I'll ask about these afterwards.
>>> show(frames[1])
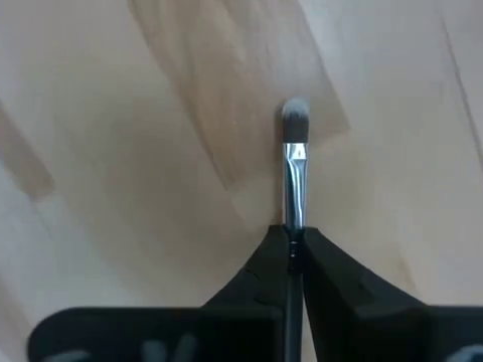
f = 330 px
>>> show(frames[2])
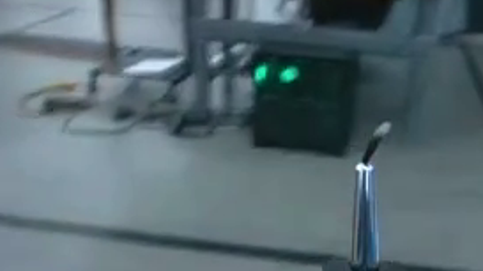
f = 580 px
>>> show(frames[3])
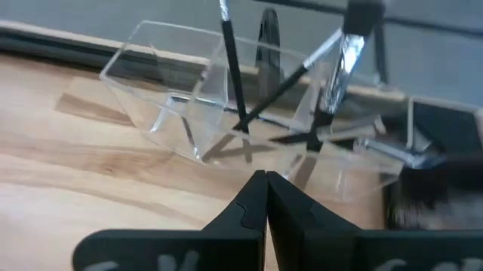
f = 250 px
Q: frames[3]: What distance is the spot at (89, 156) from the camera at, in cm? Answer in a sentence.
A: It's roughly 20.3cm from the lens.
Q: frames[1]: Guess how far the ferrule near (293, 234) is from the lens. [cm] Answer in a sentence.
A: The camera is 10.3cm from the ferrule near (293, 234).
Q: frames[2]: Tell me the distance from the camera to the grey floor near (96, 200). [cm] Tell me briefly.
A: About 237.8cm from the camera.
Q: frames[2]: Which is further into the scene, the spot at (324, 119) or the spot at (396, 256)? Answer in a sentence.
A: The more distant is the spot at (324, 119).
